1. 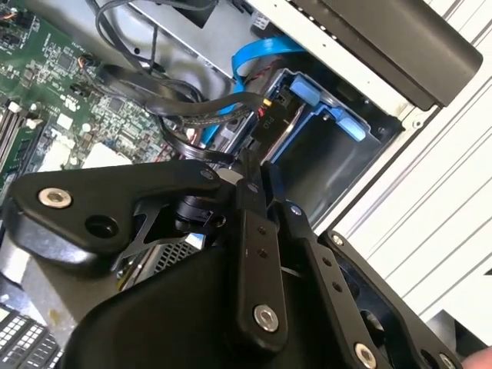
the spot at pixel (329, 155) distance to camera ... 23.1cm
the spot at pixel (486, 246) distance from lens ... 35.6cm
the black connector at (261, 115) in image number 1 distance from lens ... 16.8cm
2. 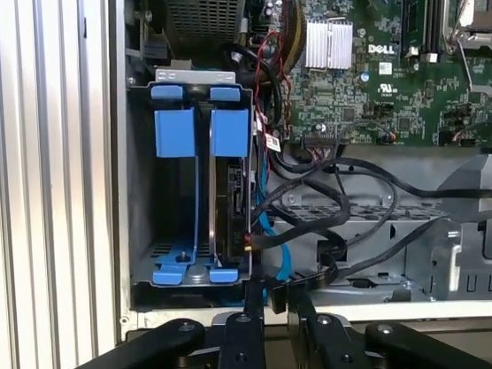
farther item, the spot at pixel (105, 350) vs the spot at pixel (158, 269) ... the spot at pixel (105, 350)
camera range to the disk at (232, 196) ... 20.7cm
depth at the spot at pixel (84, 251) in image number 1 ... 6.6cm
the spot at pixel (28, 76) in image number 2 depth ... 32.8cm
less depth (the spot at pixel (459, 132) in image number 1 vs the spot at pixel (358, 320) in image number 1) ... the spot at pixel (358, 320) in image number 1
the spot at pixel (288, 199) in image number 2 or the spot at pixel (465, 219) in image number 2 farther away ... the spot at pixel (288, 199) in image number 2
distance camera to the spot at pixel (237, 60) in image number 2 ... 28.0cm
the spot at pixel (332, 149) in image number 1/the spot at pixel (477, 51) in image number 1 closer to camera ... the spot at pixel (477, 51) in image number 1
